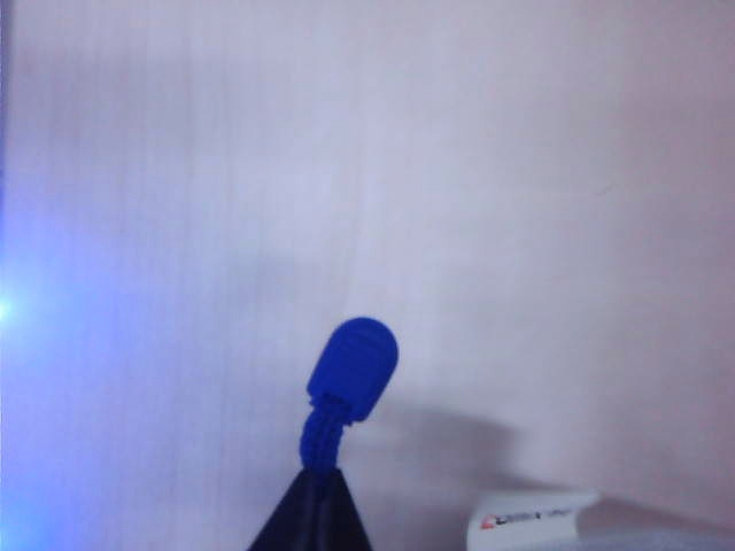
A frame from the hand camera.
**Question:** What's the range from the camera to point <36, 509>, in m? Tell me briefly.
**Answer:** Looking through the camera, point <36, 509> is about 0.159m away.

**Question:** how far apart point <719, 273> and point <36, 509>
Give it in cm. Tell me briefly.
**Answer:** The distance separating point <719, 273> and point <36, 509> is roughly 22.8cm.

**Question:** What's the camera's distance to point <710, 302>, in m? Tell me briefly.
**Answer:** The range from the camera to point <710, 302> is 0.172m.

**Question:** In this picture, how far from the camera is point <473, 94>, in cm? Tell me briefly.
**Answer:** In camera coordinates, point <473, 94> has a depth of 16.6cm.

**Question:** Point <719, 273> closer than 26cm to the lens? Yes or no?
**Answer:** Yes.

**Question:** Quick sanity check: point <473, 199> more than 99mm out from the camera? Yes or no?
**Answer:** Yes.

